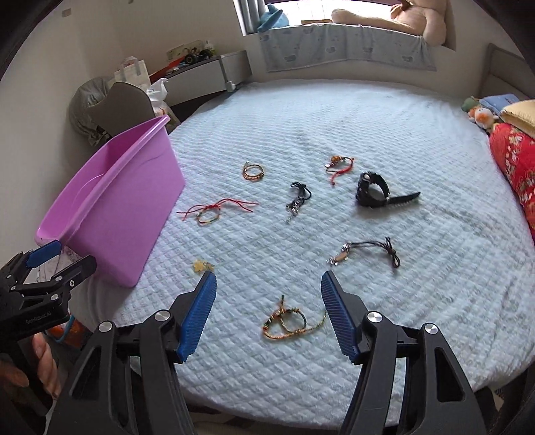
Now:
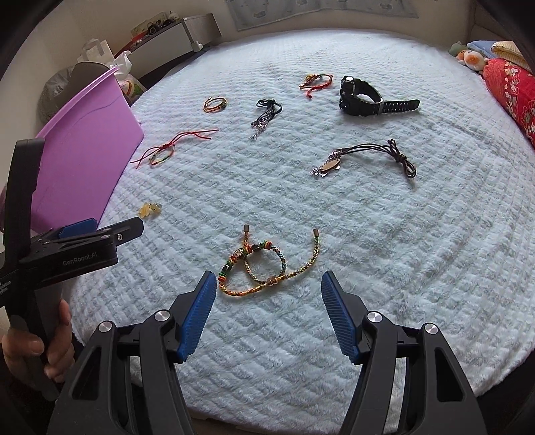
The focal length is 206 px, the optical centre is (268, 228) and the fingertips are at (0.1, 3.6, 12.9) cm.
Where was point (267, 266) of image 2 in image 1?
[294, 322]
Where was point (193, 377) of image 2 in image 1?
[237, 388]
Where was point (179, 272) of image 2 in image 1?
[232, 319]
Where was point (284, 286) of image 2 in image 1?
[303, 335]
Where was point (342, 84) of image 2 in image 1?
[360, 180]
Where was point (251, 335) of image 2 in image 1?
[281, 362]
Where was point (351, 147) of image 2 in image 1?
[358, 242]
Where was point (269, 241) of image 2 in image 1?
[297, 308]
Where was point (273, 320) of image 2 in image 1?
[295, 354]
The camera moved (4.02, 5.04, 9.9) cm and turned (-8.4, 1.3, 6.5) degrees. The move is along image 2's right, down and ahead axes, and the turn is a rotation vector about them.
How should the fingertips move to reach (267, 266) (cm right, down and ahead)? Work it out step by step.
Match in image 1: (294, 322)
Lens distortion: too large to triangulate
Depth by eye ≈ 16.2 cm
Right of the camera = (x − centre x) × depth ÷ focal length = (267 − 268) × 16.2 ÷ 206 = -0.1 cm
Down from the camera = (y − centre y) × depth ÷ focal length = (266 − 228) × 16.2 ÷ 206 = 3.0 cm
Offset = (right, down, depth) − fingertips = (-0.1, 3.0, 16.2) − (0.1, 3.6, 12.9) = (-0.2, -0.6, 3.3) cm
If I closed now, would that point be between the fingertips? no
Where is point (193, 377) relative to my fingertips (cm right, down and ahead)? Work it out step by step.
Match in image 1: (237, 388)
Lens distortion: too large to triangulate
Depth by eye ≈ 13.0 cm
Right of the camera ≈ -6.3 cm
Down from the camera ≈ 12.5 cm
Offset = (right, down, depth) − fingertips = (-6.3, 12.5, 13.0) − (0.1, 3.6, 12.9) = (-6.4, 8.9, 0.1) cm
If I closed now, would that point be between the fingertips? no
